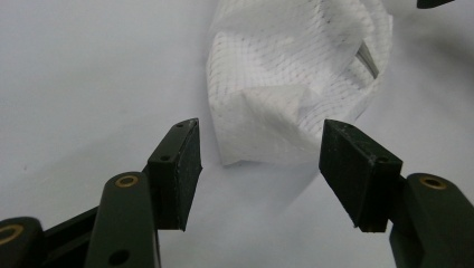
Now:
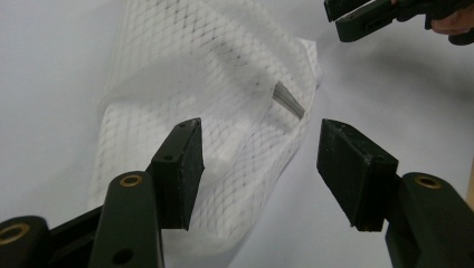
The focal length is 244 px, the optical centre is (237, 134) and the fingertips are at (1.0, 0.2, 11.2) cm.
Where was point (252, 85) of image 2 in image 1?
[341, 38]
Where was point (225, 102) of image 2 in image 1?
[313, 50]
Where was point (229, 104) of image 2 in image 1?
[316, 53]
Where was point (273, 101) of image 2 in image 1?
[354, 57]
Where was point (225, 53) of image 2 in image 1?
[329, 1]
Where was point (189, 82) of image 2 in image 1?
[289, 23]
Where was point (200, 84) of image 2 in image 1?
[299, 27]
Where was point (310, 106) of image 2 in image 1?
[383, 70]
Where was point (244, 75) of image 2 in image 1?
[336, 27]
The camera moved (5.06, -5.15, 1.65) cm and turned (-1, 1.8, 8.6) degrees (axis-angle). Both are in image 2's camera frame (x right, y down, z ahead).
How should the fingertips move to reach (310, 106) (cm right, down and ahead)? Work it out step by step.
Same point in image 1: (383, 70)
Lens distortion: small
Corrected for the turn = (383, 70) rotated by (1, -1.8, -8.6) degrees = (362, 46)
Shift in y = 46 − 106 = -60 px
Pixels from centre = 46 − 134 = -88 px
Depth = (focal length × move down − pixels from centre × move ahead) ÷ shift = (244 × (-5.15) − (-88) × 1.65) ÷ (-60) = (-1256.6 − (-145.2)) ÷ (-60) = -1111.4 ÷ (-60) = 18.5 cm
Right of the camera = (x − centre x) × depth ÷ focal length = (310 − 237) × 18.5 ÷ 244 = 5.5 cm
Down from the camera = (y − centre y) × depth ÷ focal length = (106 − 134) × 18.5 ÷ 244 = -2.1 cm
Offset = (right, down, depth) − fingertips = (5.5, -2.1, 18.5) − (1.0, 0.2, 11.2) = (4.5, -2.3, 7.3) cm
Between the fingers? no
